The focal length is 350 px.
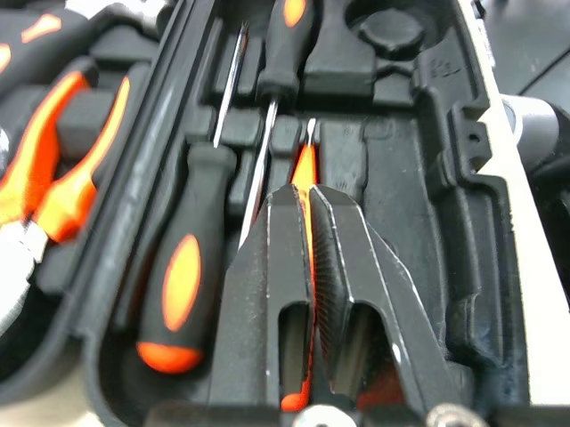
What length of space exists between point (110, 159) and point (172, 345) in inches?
3.16

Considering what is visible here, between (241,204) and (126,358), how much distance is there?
0.070 meters

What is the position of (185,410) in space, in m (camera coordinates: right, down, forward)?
(-0.015, 0.029, 0.051)

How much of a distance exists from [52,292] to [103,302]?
23 millimetres

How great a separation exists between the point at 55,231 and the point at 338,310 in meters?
0.121

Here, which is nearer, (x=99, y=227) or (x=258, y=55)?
(x=99, y=227)

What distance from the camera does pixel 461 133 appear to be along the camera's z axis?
15.2 cm

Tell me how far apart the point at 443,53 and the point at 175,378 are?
0.197 metres

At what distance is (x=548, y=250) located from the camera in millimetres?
140

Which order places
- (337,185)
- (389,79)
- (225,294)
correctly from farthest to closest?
(389,79) > (337,185) > (225,294)

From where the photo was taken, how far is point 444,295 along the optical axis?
0.443ft

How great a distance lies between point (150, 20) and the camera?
21.0cm

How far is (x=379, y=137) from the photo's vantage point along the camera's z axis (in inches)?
6.93

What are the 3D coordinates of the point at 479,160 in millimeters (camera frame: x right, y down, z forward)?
(83, -22, 147)

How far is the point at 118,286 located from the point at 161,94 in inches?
3.62

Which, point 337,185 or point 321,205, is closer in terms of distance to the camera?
point 321,205

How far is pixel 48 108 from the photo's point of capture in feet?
0.528

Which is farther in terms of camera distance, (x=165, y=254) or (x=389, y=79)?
(x=389, y=79)

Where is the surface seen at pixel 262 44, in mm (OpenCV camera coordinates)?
(-13, -97, 200)

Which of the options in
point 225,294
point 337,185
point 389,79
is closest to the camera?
point 225,294

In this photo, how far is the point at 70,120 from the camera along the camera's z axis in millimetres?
163

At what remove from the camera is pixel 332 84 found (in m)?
0.180

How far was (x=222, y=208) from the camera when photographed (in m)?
0.144
